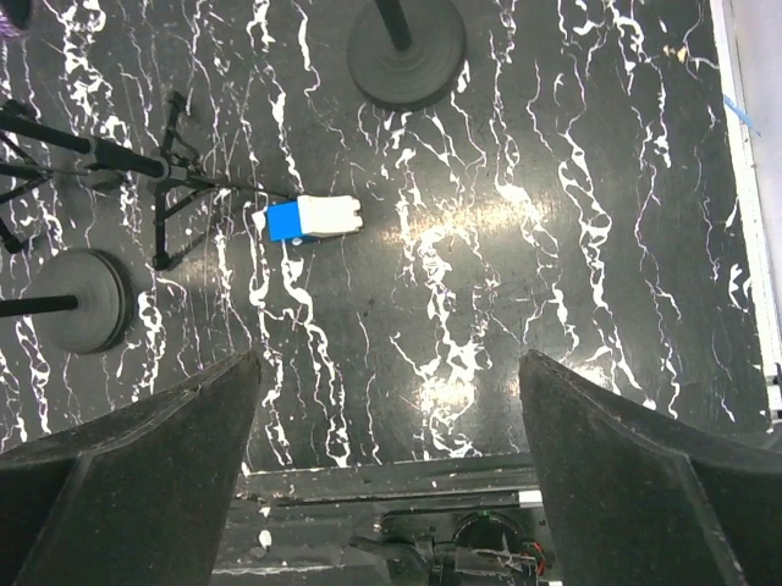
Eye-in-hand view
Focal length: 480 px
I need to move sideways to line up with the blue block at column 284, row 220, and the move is 4 in to the left.
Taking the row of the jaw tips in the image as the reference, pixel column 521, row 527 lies below it.
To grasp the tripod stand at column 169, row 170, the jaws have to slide left.
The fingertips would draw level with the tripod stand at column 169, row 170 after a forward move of 10 in.
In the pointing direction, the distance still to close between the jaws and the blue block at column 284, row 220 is 10 in.
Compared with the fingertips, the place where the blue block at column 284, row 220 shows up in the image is higher.
